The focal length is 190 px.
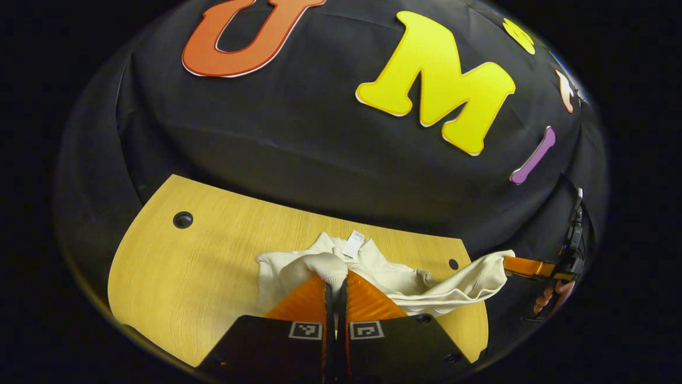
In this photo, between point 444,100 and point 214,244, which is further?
point 214,244

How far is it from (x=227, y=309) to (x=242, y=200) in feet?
1.147

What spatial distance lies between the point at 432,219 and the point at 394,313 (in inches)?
23.01

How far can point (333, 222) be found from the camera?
1.853 feet

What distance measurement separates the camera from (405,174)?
0.432 metres

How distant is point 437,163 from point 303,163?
0.319 metres

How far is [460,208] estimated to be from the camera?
1.781ft

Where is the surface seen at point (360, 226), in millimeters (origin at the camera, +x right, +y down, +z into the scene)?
(62, 127, 591)

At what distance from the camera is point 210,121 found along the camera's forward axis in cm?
29.5

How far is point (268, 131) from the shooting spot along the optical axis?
33.2cm

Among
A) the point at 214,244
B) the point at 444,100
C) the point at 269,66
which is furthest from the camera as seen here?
the point at 214,244

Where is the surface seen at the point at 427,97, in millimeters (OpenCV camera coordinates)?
(169, -209, 290)

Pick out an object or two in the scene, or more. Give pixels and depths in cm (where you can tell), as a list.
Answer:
- wooden table (200,272): 29.4 cm
- cream garment (388,275)

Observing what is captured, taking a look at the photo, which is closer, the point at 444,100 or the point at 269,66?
the point at 269,66

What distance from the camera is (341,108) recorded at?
308 mm

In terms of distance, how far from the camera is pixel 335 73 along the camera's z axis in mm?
259

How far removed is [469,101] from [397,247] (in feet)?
1.738

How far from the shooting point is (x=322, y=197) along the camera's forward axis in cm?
48.9
